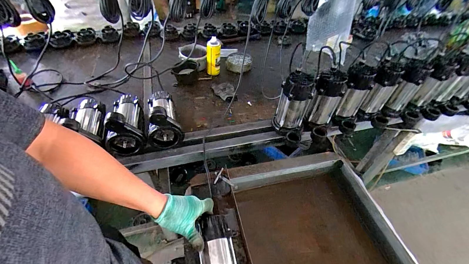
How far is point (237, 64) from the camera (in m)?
1.144
